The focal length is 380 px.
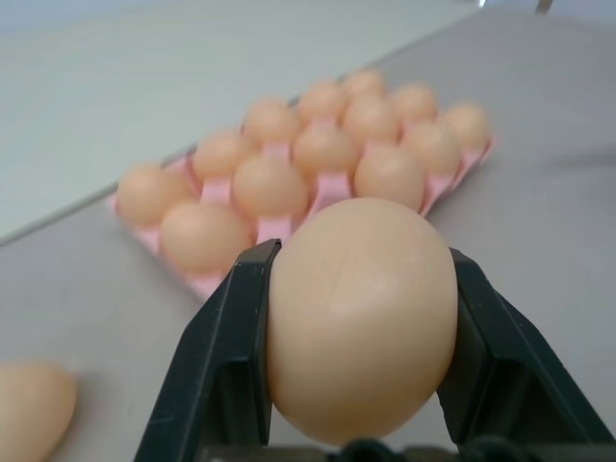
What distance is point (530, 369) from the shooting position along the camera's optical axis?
60mm

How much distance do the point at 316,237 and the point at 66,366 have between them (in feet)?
0.505

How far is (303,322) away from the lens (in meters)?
0.065

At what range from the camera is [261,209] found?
19.5 centimetres

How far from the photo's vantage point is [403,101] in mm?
268

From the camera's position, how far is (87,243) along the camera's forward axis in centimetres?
21.9

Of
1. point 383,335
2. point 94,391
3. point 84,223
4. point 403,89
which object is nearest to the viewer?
point 383,335

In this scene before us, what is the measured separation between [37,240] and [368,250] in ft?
0.742

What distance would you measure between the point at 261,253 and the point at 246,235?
10.5 centimetres

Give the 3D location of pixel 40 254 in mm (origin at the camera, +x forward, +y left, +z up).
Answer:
(211, 151, -12)

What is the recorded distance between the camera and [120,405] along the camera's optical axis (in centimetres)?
15.5

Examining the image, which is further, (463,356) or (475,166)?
(475,166)

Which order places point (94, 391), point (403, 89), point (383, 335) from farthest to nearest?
point (403, 89) > point (94, 391) > point (383, 335)

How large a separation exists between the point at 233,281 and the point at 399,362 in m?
0.034

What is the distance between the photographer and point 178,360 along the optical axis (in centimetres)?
6.1

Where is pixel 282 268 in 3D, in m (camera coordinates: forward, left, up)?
(0.074, 0.005, -0.007)

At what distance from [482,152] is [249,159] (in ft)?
0.517

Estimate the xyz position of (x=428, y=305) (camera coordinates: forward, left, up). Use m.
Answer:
(0.066, -0.021, -0.013)

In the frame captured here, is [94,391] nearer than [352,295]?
No

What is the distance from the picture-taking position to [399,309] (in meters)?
0.064

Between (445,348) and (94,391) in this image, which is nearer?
(445,348)

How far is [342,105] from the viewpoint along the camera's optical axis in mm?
259

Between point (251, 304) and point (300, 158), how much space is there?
161 mm
